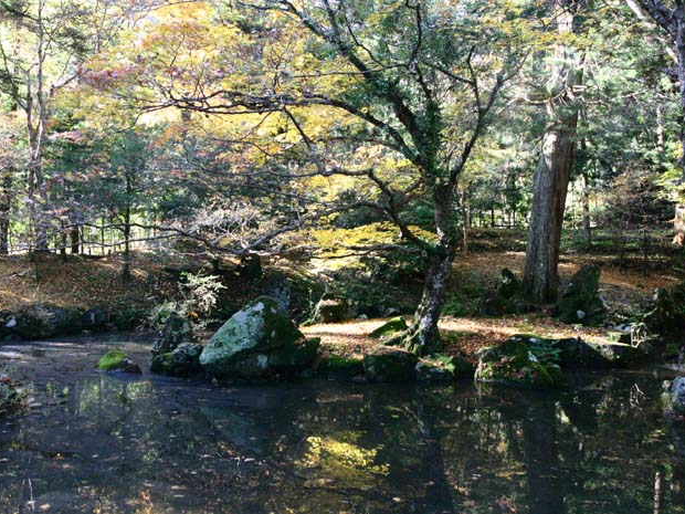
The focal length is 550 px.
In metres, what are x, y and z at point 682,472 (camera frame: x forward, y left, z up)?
(5.45, -3.33, -2.11)

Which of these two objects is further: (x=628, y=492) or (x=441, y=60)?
(x=441, y=60)

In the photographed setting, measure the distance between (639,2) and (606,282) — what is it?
11.7m

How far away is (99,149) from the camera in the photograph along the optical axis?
16806mm

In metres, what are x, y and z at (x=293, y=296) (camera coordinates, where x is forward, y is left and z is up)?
(17.24, 1.56, -1.26)

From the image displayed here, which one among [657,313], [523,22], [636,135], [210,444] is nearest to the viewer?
[210,444]

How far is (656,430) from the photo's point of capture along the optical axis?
6824 millimetres

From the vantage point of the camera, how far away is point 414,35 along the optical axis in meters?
9.01

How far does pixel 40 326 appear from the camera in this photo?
13.6 meters

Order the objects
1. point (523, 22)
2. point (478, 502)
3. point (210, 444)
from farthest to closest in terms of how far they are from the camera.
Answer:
point (523, 22), point (210, 444), point (478, 502)

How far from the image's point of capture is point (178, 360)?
9.70m

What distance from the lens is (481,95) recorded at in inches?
466

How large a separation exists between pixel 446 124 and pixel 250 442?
7.68 metres

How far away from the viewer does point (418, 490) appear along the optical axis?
4.91m

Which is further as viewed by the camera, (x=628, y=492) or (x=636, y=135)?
(x=636, y=135)

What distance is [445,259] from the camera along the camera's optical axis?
34.3 ft

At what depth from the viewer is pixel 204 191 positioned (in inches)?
630

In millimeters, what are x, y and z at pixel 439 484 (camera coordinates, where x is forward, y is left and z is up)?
(5059, -890, -2098)

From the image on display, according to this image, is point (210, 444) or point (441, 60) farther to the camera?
point (441, 60)

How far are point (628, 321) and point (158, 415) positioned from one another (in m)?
10.8

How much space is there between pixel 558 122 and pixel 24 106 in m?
15.6

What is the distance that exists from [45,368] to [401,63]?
27.1 ft

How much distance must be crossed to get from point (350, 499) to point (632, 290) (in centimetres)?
1377
